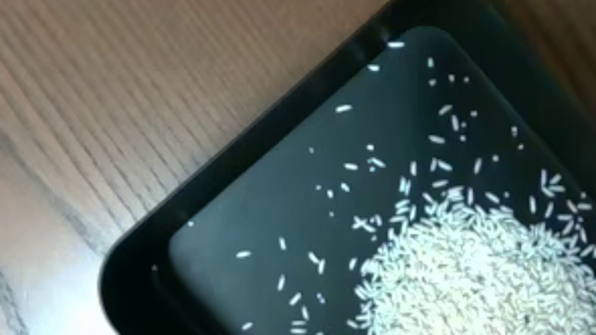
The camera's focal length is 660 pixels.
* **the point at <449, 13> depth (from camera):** 27.2 cm
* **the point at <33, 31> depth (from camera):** 29.1 cm
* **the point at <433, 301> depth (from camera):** 28.2 cm
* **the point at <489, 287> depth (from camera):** 28.0 cm
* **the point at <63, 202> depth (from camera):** 29.5 cm
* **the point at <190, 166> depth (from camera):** 29.0 cm
